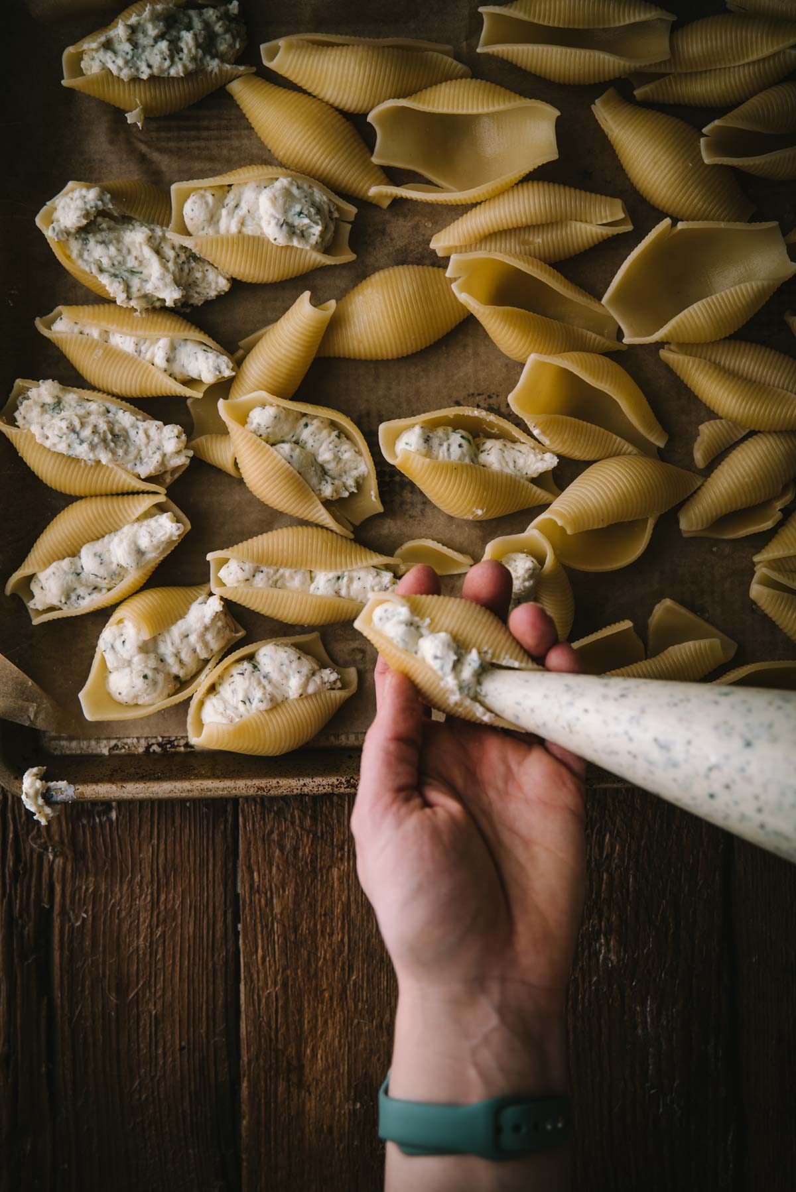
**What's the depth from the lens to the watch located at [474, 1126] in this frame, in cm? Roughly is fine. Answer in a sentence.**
The watch located at [474, 1126] has a depth from the camera of 28 cm.

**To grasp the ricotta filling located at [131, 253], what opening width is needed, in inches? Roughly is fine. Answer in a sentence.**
To grasp the ricotta filling located at [131, 253], the gripper must open about 1 in.

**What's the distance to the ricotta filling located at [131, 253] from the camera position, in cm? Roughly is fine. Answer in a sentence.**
The distance from the camera to the ricotta filling located at [131, 253] is 36 cm.

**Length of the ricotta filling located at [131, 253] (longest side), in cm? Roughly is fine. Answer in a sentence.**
In the real world, the longest dimension of the ricotta filling located at [131, 253] is about 6 cm.

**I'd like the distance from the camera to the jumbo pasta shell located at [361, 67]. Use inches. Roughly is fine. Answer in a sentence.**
Seen from the camera, the jumbo pasta shell located at [361, 67] lies at a depth of 14 in.

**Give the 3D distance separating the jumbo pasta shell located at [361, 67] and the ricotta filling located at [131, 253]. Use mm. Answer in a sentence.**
The direct distance between the jumbo pasta shell located at [361, 67] and the ricotta filling located at [131, 253] works out to 98 mm.

